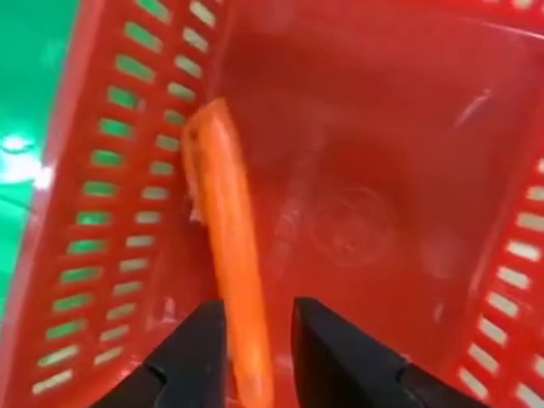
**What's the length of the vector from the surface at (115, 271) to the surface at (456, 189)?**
9.3 cm

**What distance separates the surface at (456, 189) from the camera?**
14.3 cm

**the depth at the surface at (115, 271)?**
13.1 cm

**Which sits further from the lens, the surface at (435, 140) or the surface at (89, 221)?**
the surface at (435, 140)

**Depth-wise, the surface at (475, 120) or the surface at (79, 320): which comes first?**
the surface at (79, 320)

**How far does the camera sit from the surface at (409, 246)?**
14.5 cm

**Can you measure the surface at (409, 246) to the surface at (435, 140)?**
2.9 cm

